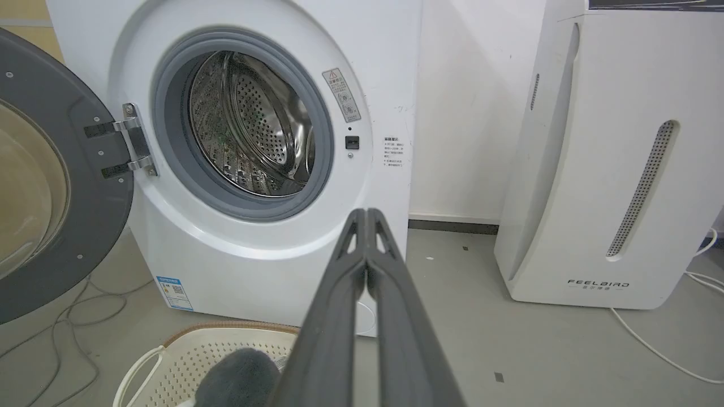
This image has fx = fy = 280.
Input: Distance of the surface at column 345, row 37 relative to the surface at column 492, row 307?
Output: approx 736 mm
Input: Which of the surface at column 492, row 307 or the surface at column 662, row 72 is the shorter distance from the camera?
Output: The surface at column 662, row 72 is the nearer one.
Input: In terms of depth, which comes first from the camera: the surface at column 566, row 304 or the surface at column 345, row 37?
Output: The surface at column 345, row 37 is closer to the camera.
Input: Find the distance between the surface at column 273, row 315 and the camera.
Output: 660 mm, roughly.
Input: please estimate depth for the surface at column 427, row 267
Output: It's 896 mm away.
